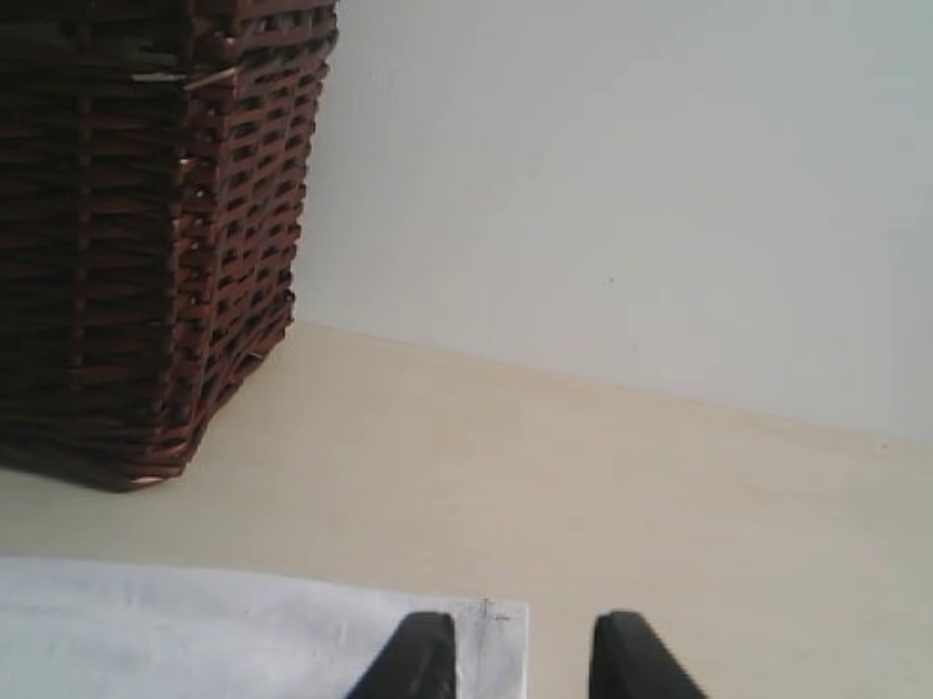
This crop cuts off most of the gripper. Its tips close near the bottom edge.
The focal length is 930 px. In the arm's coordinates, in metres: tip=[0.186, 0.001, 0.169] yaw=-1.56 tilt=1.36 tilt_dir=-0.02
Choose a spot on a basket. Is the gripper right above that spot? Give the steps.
Basket: at (88, 228)
Spot straight below the gripper: below the picture
Error right in the picture ≈ -0.167 m
Error up in the picture ≈ 0.298 m
Picture right, in the arm's axes = (cos(yaw), sin(yaw)) = (cos(-1.56), sin(-1.56)) = (0.011, -1.000)
Picture up, in the arm's axes = (-sin(yaw), cos(yaw)) = (1.000, 0.011)
Move = error right × picture right + error up × picture up = -0.167 × (0.011, -1.000) + 0.298 × (1.000, 0.011) = (0.296, 0.170) m
Target = tip + move = (0.186, 0.001) + (0.296, 0.170) = (0.482, 0.171) m
Distance to move = √(0.296² + 0.170²) = 0.341 m
Lined up (within 0.02 m)? 0.341 ≥ 0.02, so no
